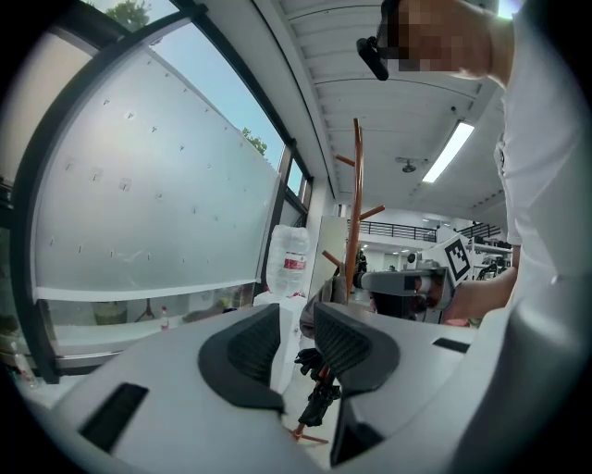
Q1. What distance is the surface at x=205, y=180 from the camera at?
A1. roughly 0.79 metres

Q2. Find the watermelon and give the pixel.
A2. I can't see the watermelon here.

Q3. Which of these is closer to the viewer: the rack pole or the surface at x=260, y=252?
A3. the rack pole

